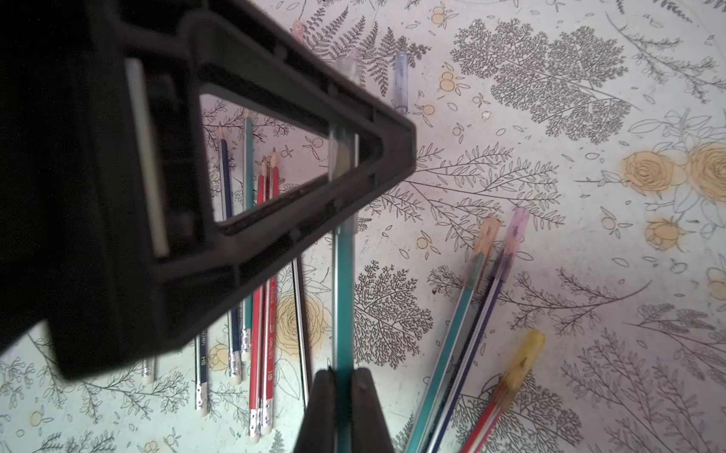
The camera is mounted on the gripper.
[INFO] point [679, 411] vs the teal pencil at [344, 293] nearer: the teal pencil at [344, 293]
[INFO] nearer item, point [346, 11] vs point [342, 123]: point [342, 123]
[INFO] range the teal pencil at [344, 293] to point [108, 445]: 22.5 centimeters
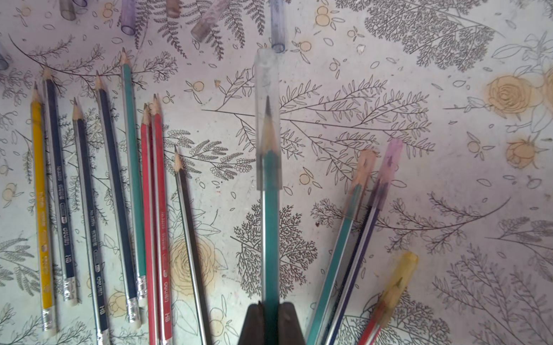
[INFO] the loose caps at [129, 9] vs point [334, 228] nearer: point [334, 228]
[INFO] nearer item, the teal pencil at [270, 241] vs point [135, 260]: the teal pencil at [270, 241]
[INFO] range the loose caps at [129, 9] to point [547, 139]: 33.1 centimeters
